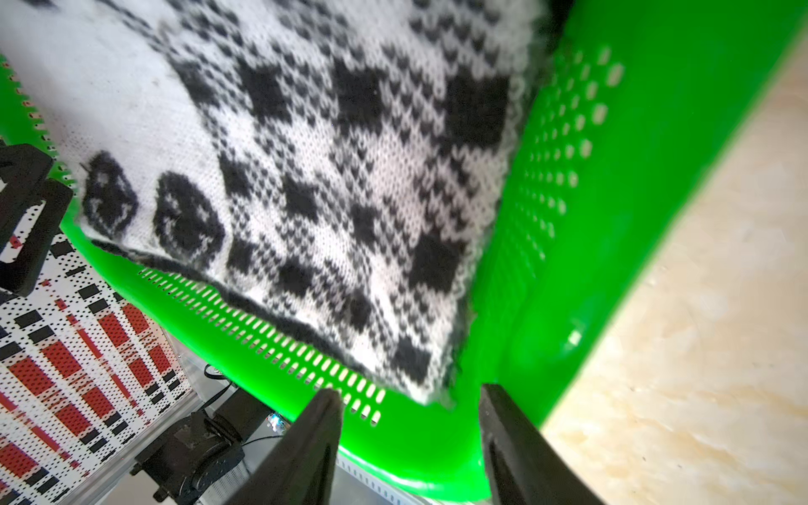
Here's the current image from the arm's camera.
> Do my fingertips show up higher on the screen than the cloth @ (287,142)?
No
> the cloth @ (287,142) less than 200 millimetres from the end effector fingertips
Yes
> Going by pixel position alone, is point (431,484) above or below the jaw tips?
Below
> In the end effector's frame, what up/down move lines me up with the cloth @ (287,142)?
Up 70 millimetres
